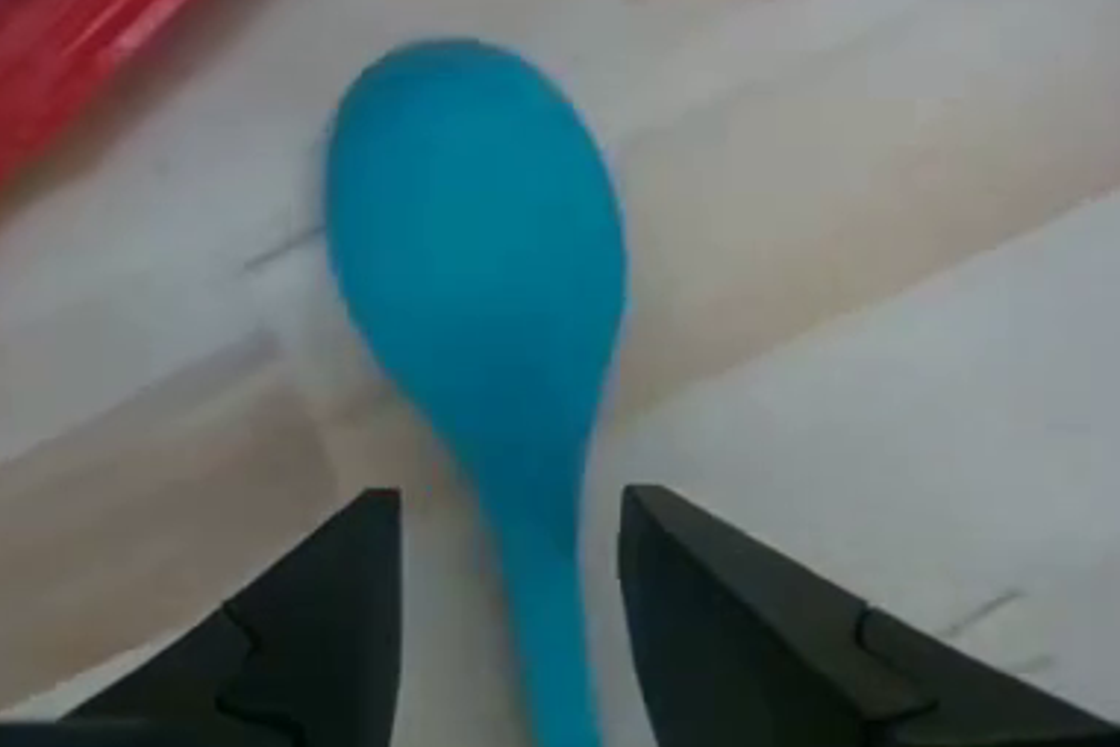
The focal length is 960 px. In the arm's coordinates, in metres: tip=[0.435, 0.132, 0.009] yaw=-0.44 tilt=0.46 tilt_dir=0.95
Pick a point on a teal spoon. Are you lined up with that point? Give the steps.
Teal spoon: pixel (486, 269)
Spot straight below the gripper: (521, 529)
Offset right in the image ≈ -0.005 m
Offset up in the image ≈ 0.031 m
Image right, in the arm's axes = (cos(yaw), sin(yaw)) = (cos(-0.44), sin(-0.44)) = (0.905, -0.426)
Image up, in the arm's axes = (-sin(yaw), cos(yaw)) = (0.426, 0.905)
Move = offset right · image right + offset up · image up = -0.005 · (0.905, -0.426) + 0.031 · (0.426, 0.905) = (0.009, 0.030) m
Goal = tip + move = (0.435, 0.132) + (0.009, 0.030) = (0.444, 0.162) m
Length of the move = √(0.009² + 0.030²) = 0.031 m
Lined up (within 0.02 m)? 0.031 ≥ 0.02, so no
